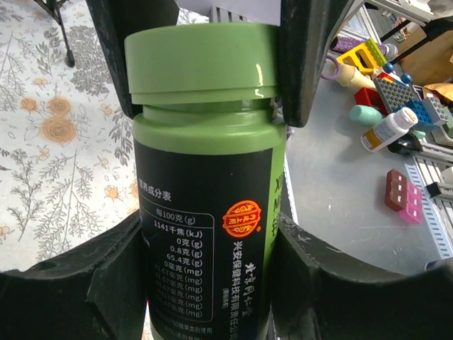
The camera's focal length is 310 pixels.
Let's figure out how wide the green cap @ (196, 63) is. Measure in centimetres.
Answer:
Roughly 1.8 centimetres
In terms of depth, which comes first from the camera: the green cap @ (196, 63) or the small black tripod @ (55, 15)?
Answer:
The green cap
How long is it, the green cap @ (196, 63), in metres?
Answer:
Roughly 0.042 metres
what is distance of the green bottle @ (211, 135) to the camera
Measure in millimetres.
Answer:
Roughly 81 millimetres
